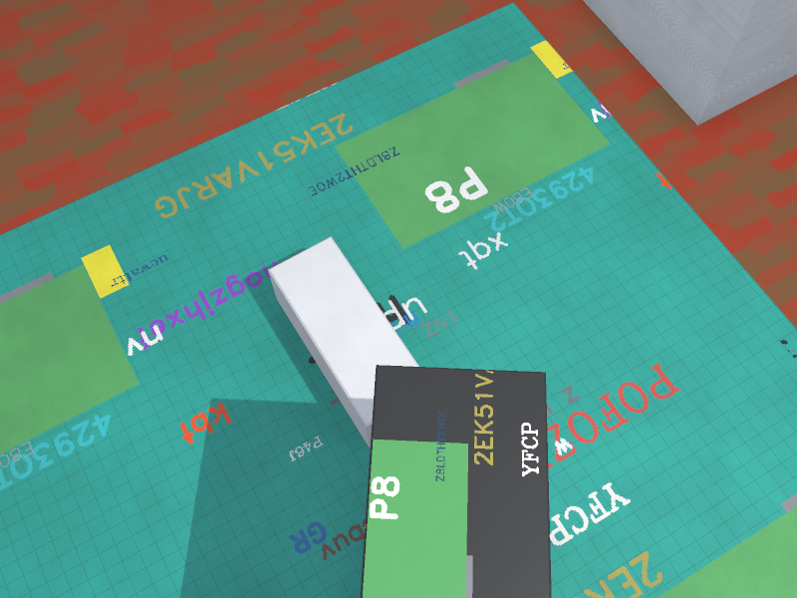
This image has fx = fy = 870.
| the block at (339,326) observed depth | 18.1 inches |
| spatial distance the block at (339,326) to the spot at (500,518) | 7.6 inches |
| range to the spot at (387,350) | 17.9 inches |
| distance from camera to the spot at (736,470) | 18.2 inches |
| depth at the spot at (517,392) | 12.1 inches |
